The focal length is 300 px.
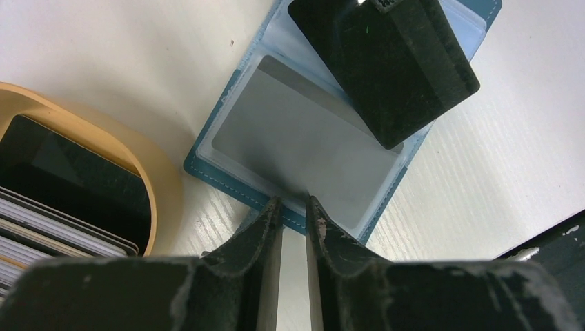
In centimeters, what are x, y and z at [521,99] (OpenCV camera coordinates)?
(12.5, -3.7, 16.4)

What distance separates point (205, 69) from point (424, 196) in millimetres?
136

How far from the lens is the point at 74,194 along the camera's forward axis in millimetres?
144

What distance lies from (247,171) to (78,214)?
8.3 cm

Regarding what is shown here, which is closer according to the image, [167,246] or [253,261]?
[253,261]

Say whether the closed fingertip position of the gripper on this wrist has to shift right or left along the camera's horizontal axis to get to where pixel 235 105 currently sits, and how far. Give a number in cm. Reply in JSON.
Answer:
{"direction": "left", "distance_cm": 2.8}

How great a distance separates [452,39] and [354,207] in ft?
0.292

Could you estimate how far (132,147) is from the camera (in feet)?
0.383

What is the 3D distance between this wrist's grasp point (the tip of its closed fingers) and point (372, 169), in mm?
44

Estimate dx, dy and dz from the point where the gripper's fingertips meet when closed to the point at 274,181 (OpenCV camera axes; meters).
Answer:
(-0.010, -0.011, 0.001)

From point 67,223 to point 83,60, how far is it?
82mm

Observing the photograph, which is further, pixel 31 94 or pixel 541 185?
pixel 541 185

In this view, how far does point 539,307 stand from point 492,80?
0.550ft

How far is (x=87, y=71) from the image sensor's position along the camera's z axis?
0.150m

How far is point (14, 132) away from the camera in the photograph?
0.457 ft

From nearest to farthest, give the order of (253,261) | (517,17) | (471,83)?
(253,261), (471,83), (517,17)

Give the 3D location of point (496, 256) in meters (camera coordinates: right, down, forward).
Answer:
(0.114, 0.052, 0.169)

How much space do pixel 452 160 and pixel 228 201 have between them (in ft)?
0.406

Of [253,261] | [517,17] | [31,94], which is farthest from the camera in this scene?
[517,17]

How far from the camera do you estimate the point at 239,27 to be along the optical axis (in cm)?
15.3

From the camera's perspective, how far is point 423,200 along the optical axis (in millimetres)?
164

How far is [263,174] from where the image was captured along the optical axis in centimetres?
14.9

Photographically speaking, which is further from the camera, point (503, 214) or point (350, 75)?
point (503, 214)

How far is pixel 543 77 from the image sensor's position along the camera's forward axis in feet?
0.538

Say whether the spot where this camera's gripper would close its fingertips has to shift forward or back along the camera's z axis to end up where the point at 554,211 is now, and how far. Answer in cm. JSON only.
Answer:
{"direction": "forward", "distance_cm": 2.0}

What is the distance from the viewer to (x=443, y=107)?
0.139 meters

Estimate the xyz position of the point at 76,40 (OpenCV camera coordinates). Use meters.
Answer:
(-0.111, -0.064, 0.149)
